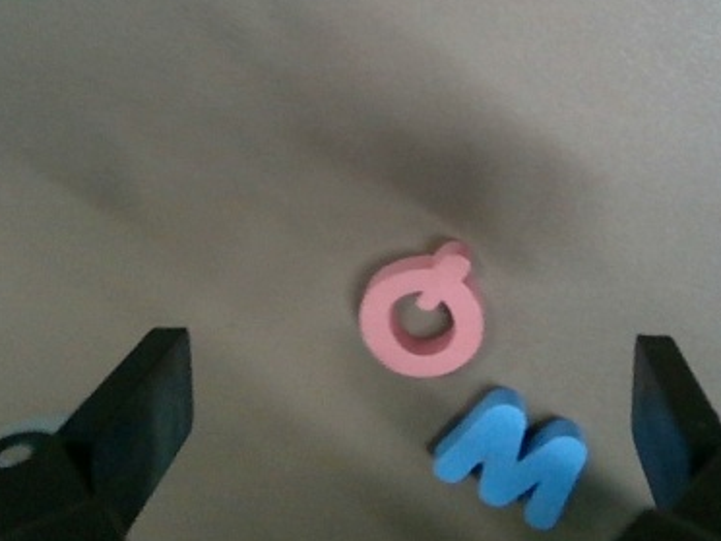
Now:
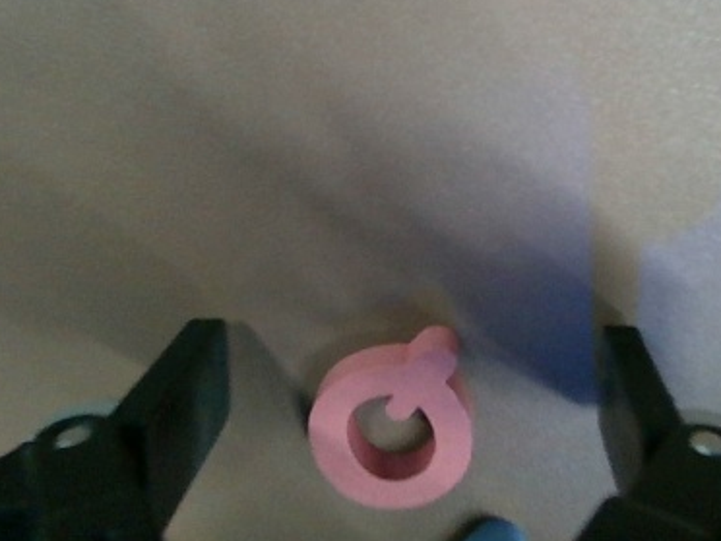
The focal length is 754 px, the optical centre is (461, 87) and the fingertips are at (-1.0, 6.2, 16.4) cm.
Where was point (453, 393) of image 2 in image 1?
[467, 289]
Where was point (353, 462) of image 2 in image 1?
[394, 342]
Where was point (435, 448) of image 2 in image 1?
[454, 331]
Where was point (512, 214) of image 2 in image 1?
[510, 155]
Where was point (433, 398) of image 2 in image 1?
[452, 293]
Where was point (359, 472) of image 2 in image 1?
[398, 349]
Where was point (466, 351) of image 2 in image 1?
[477, 258]
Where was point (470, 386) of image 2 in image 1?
[480, 284]
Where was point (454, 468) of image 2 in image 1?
[470, 345]
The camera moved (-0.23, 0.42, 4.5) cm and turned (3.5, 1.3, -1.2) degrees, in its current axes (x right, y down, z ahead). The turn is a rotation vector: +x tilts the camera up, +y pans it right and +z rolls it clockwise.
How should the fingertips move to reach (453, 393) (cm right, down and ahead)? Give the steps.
Same point in image 1: (467, 289)
Lens distortion: small
Without the rotation = (467, 289) rotated by (-3.5, -1.3, 1.2) degrees = (445, 339)
Disparity in y = 339 - 393 = -54 px
Pixels from centre = 339 - 87 = 252 px
Depth = (focal length × move down - pixels from centre × move ahead) / disparity = (754 × 0.42 - 252 × 4.5) / (-54) = (316.68 - 1134) / (-54) = -817.32 / (-54) = 15.1 cm
Right of the camera = (x - centre x) × depth / focal length = (453 - 461) × 15.1 / 754 = -0.2 cm
Down from the camera = (y - centre y) × depth / focal length = (393 - 87) × 15.1 / 754 = 6.1 cm
From the fingertips = (right, down, depth) - fingertips = (-0.2, 6.1, 15.1) - (-1.0, 6.2, 16.4) = (0.8, -0.1, -1.3) cm
Between the fingers? yes
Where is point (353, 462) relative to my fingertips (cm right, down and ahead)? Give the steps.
Same point in image 1: (394, 342)
Lens distortion: small
Without the rotation = (394, 342) rotated by (-3.5, -1.3, 1.2) degrees = (369, 393)
Disparity in y = 393 - 462 = -69 px
Pixels from centre = 393 - 87 = 306 px
Depth = (focal length × move down - pixels from centre × move ahead) / disparity = (754 × 0.42 - 306 × 4.5) / (-69) = (316.68 - 1377) / (-69) = -1060.32 / (-69) = 15.4 cm
Right of the camera = (x - centre x) × depth / focal length = (353 - 461) × 15.4 / 754 = -2.2 cm
Down from the camera = (y - centre y) × depth / focal length = (462 - 87) × 15.4 / 754 = 7.7 cm
From the fingertips = (right, down, depth) - fingertips = (-2.2, 7.7, 15.4) - (-1.0, 6.2, 16.4) = (-1.2, 1.5, -1.0) cm
Between the fingers? maybe
